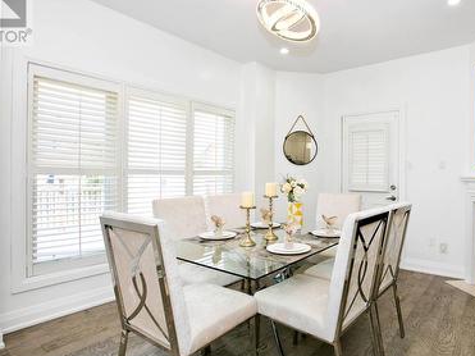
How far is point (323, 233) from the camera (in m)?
2.377
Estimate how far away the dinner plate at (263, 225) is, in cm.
267.8
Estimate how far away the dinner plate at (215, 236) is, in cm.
224.8
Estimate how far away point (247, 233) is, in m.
2.099
